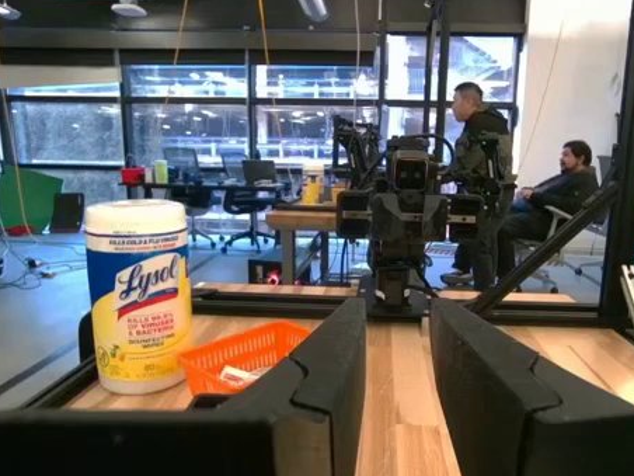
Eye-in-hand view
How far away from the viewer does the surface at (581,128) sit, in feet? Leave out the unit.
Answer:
13.1
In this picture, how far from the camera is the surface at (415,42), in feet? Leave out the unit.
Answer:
14.2
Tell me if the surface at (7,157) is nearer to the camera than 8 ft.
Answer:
nope
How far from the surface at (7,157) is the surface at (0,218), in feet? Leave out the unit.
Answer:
2.9
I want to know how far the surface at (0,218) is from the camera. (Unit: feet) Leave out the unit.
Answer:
15.1
